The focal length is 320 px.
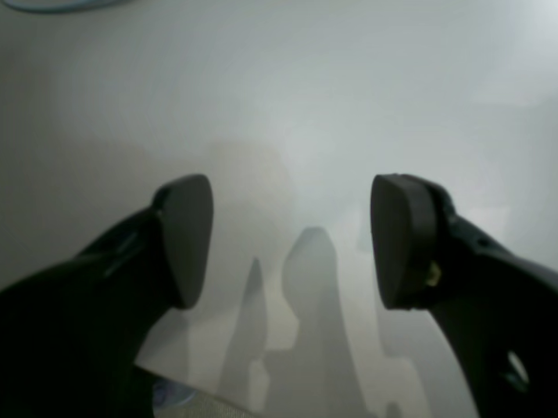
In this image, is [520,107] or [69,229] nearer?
[520,107]

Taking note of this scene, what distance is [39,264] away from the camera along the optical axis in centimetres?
19.2

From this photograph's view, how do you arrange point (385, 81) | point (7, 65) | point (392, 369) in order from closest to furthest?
point (392, 369) → point (385, 81) → point (7, 65)

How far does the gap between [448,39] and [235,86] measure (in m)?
0.13

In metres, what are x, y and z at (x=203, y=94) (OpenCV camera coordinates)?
(-0.046, -0.071, 0.198)

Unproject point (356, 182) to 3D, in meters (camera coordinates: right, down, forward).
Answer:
(0.041, -0.014, 0.165)

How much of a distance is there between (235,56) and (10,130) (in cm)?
16.2

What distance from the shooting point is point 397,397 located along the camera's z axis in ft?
0.45

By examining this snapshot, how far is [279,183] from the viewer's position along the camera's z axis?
0.17 meters

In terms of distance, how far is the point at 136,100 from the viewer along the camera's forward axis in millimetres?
207

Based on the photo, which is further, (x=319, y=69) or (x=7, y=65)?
(x=7, y=65)

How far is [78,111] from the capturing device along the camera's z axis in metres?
0.21

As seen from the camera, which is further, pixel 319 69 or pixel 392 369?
pixel 319 69

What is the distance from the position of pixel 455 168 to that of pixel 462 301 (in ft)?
0.34

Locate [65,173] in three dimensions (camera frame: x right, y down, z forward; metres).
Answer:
(-0.132, -0.022, 0.204)

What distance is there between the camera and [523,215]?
144 millimetres

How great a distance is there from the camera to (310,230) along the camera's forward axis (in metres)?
0.16

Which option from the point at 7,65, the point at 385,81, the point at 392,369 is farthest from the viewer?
the point at 7,65

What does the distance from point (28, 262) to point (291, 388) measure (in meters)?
0.17

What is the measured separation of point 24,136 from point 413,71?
0.822ft

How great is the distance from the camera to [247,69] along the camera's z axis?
0.20 m

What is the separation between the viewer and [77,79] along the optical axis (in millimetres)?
222
